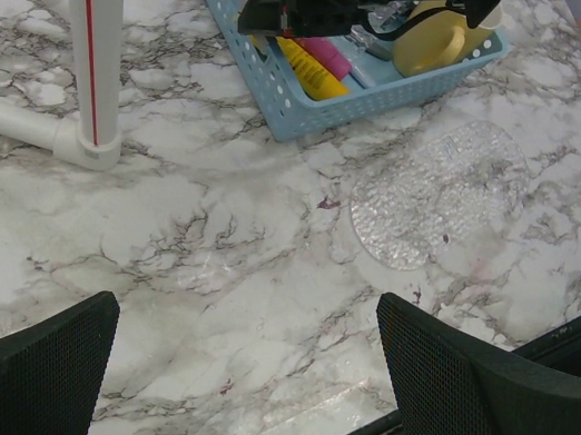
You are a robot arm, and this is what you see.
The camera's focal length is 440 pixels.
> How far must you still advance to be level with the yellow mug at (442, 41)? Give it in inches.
14.8 inches
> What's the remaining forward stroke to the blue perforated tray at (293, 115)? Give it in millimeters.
267 millimeters
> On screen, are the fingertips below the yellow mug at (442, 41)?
Yes
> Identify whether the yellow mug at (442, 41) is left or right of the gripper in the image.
Right
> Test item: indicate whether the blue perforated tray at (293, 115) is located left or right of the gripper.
Right
